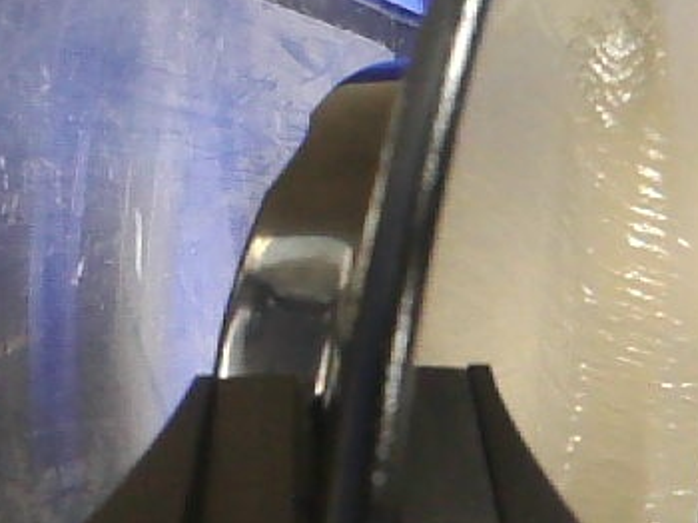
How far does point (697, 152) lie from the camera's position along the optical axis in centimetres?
22.1

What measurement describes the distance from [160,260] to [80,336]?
0.04m

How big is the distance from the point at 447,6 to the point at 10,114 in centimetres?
21.1

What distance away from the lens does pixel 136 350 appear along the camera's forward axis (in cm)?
30.3

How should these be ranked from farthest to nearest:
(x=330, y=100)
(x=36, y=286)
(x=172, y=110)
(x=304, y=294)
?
1. (x=172, y=110)
2. (x=36, y=286)
3. (x=330, y=100)
4. (x=304, y=294)

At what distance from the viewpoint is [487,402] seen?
102 millimetres

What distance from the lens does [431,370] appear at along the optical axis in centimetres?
10.5

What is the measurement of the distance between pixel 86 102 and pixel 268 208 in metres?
0.17

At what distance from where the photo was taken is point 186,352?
1.050 feet

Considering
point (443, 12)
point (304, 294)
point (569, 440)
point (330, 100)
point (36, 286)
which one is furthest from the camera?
point (36, 286)

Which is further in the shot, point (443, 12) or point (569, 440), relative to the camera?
point (569, 440)

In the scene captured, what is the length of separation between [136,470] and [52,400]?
195mm

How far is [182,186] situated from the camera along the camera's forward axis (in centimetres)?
32.9

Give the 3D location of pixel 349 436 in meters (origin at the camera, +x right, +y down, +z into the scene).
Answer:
(0.000, 0.015, 0.085)

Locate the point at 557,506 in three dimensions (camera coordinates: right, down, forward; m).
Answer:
(0.018, 0.022, 0.089)

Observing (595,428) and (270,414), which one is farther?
(595,428)

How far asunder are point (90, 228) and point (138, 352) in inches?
1.62

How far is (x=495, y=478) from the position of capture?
0.301 feet

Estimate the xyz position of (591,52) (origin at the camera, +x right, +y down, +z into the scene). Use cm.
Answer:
(4.6, -3.9, 18.4)

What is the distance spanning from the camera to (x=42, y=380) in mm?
275

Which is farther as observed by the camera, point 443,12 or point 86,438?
point 86,438

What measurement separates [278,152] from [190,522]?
0.30 m

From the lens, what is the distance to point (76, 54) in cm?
29.3
